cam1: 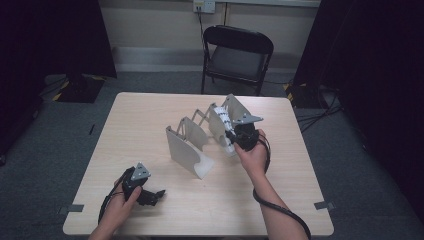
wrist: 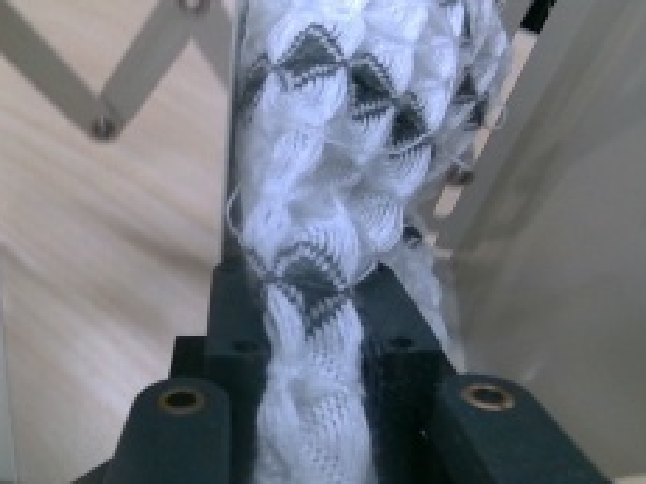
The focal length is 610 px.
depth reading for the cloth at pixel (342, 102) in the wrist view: 9 cm
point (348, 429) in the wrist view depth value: 7 cm
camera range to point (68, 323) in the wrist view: 21 cm
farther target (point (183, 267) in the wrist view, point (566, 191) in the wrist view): point (183, 267) in the wrist view
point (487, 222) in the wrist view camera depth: 23 cm
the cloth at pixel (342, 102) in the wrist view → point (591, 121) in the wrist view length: 12 cm
